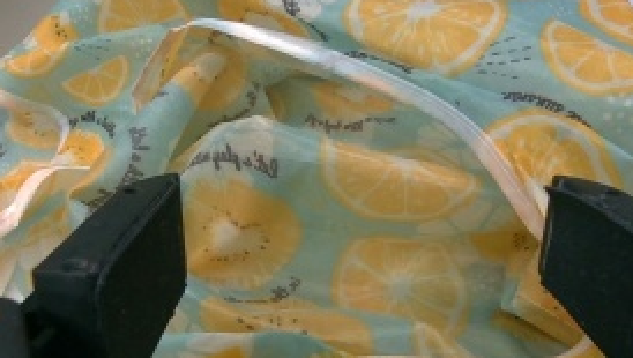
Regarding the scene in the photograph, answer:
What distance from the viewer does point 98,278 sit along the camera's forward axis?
0.065 m

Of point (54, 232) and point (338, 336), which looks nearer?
point (338, 336)

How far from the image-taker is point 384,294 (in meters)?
0.180

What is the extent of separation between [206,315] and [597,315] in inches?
3.79

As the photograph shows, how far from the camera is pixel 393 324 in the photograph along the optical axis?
5.77 inches

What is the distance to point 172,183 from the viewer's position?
94 millimetres

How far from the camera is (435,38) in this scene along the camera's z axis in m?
0.166

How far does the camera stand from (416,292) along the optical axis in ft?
0.592

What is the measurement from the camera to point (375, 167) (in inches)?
6.15

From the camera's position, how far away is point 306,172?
0.157m

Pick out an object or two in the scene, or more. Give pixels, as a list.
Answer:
- bag (384,125)

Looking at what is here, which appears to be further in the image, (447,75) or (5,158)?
(5,158)

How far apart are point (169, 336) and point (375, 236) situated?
0.073m

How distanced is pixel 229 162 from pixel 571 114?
0.105 meters

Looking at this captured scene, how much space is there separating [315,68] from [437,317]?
99mm

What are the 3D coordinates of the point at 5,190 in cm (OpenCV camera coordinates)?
(-11.9, 0.4, 19.2)

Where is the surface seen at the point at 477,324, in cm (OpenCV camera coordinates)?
(5.5, 5.0, 17.2)

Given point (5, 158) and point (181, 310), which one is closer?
point (181, 310)
